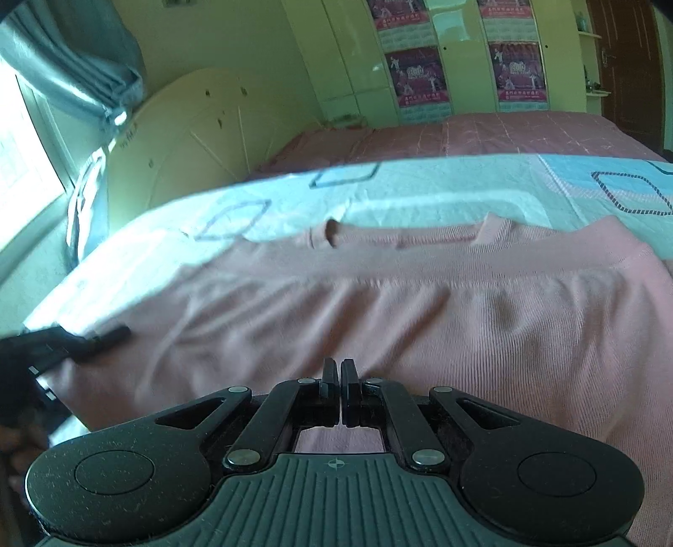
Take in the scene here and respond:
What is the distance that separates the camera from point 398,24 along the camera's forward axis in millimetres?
1547

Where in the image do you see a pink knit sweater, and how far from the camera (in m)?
(420, 312), 0.200 m

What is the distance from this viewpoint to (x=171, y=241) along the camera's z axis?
46.5 cm

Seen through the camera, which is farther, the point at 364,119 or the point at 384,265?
the point at 364,119

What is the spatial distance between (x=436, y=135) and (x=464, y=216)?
1.330m

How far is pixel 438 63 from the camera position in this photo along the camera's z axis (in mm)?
1673

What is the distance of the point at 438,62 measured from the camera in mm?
1670

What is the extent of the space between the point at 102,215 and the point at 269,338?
92.6 centimetres

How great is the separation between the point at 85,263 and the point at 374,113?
7.160ft

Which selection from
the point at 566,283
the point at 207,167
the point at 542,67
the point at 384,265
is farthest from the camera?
the point at 542,67

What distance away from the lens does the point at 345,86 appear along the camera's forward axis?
6.595ft

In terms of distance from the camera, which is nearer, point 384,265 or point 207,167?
point 384,265

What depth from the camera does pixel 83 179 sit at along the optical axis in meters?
0.709

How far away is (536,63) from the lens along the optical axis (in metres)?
1.396

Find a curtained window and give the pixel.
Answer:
(63, 76)

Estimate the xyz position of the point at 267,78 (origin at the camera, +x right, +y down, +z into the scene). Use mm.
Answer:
(-415, -1266, 1527)

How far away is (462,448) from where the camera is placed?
63 mm

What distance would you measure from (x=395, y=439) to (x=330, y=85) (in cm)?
253.4

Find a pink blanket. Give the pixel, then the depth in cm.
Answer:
(505, 134), 106.6 cm

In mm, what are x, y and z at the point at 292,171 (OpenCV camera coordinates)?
(-205, -550, 1364)
